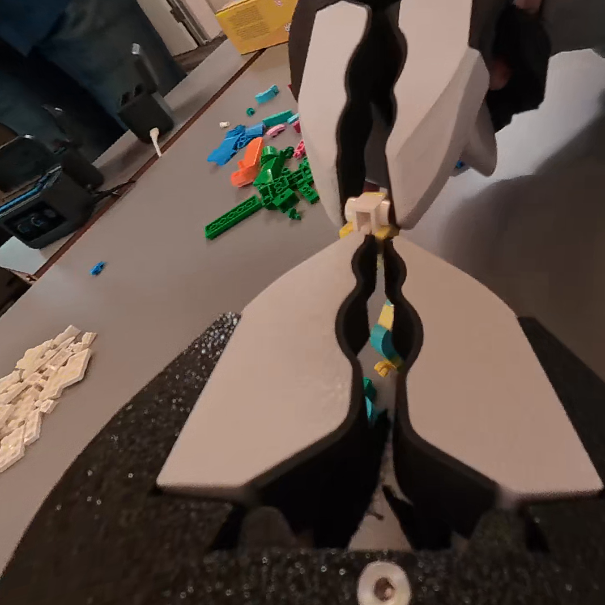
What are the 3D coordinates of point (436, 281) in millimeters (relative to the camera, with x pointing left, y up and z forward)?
(-32, 5, 101)

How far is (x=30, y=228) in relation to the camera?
52.4 centimetres

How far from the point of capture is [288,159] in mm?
380

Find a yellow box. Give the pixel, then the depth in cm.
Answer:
(259, 13), 58.3 cm

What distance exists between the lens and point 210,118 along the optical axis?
54.6 centimetres

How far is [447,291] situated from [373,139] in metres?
0.098

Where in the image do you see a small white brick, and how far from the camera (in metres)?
(366, 211), 0.134 metres

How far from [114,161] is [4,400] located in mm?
376

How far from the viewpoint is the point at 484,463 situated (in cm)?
6.5

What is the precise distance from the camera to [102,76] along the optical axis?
2.866 ft

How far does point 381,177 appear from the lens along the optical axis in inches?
7.00

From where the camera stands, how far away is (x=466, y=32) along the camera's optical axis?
0.124 metres

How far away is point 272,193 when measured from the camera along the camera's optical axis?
0.340 metres

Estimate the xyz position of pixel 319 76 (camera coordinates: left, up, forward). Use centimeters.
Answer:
(-0.8, 8.2, 16.1)
